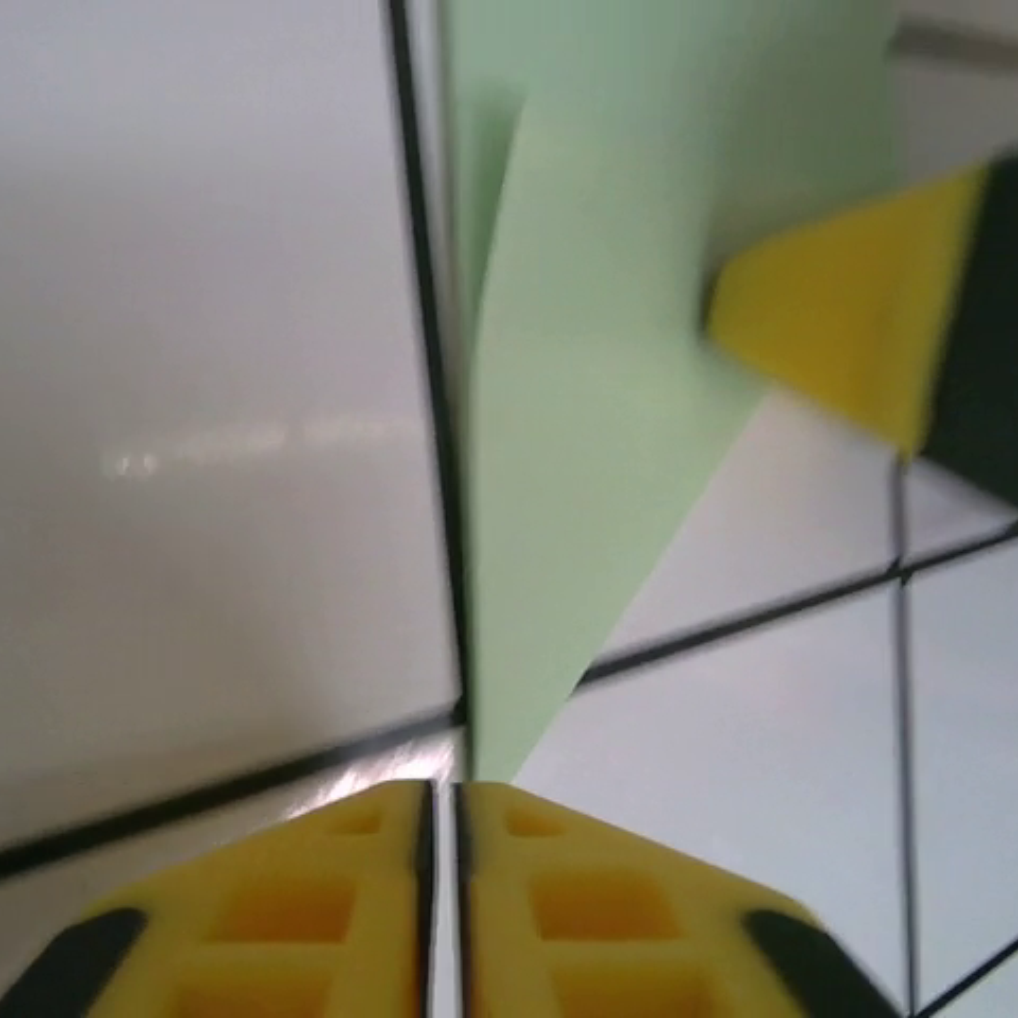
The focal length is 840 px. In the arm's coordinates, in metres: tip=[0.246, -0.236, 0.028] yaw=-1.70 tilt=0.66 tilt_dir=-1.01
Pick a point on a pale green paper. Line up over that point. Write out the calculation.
Pale green paper: at (641, 136)
Spot straight below the gripper: (367, 764)
Offset right in the picture ≈ 0.045 m
Offset up in the picture ≈ 0.089 m
Picture right, in the arm's axes = (cos(yaw), sin(yaw)) = (cos(-1.70), sin(-1.70)) = (-0.129, -0.992)
Picture up, in the arm's axes = (-sin(yaw), cos(yaw)) = (0.992, -0.129)
Move = offset right × picture right + offset up × picture up = 0.045 × (-0.129, -0.992) + 0.089 × (0.992, -0.129) = (0.082, -0.056) m
Goal = tip + move = (0.246, -0.236) + (0.082, -0.056) = (0.328, -0.292) m
Distance to move = √(0.082² + (-0.056)²) = 0.099 m
Already lined up (within 0.02 m)? 0.099 ≥ 0.02, so no
